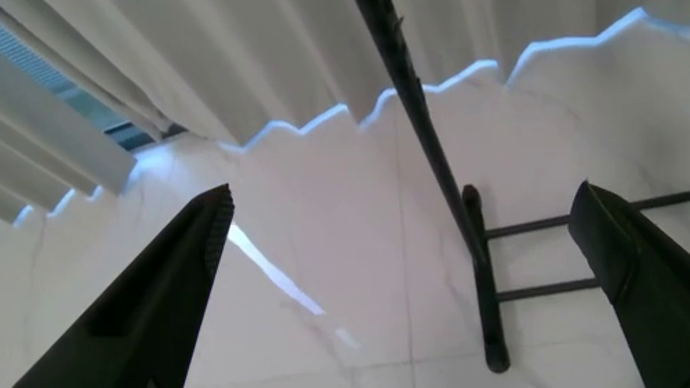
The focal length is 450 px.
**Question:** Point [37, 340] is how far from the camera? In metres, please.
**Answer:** The depth of point [37, 340] is 1.359m.

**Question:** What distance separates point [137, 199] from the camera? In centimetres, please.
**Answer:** Point [137, 199] is at a depth of 153.5cm.

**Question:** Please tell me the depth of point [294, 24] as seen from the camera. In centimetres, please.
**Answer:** The camera sees point [294, 24] at a depth of 110.4cm.

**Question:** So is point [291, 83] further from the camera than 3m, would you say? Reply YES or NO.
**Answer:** NO

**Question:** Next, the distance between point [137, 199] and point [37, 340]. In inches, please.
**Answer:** The 3D distance between point [137, 199] and point [37, 340] comes to 20.0in.

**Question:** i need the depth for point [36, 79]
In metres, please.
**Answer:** Point [36, 79] lies at roughly 1.404m from the camera.

